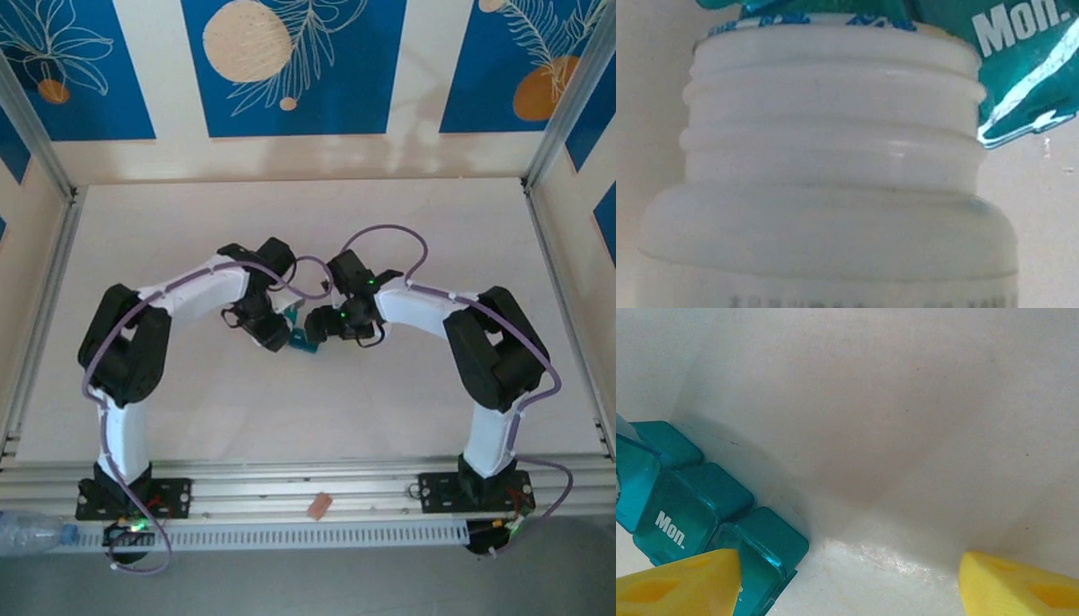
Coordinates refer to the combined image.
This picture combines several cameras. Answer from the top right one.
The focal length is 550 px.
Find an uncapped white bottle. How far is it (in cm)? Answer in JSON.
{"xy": [821, 256], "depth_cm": 5.3}
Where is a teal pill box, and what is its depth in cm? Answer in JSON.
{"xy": [1037, 7], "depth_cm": 8.3}
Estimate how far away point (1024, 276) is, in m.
0.13
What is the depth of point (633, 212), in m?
0.12
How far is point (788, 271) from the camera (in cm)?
5.3
